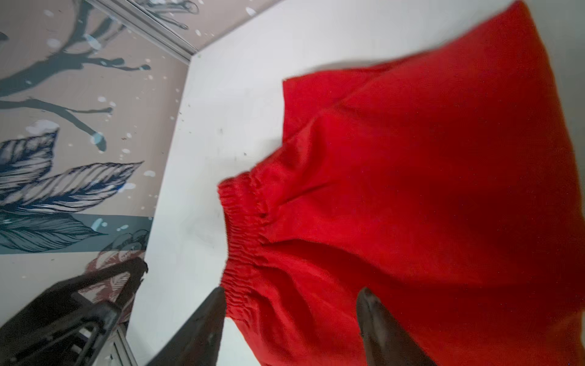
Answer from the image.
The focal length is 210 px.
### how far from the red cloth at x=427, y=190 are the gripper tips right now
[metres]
The red cloth at x=427, y=190 is 0.131m away.

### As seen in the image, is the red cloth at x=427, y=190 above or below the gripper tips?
In the image, the red cloth at x=427, y=190 is above the gripper tips.

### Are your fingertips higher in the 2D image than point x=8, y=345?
Yes.

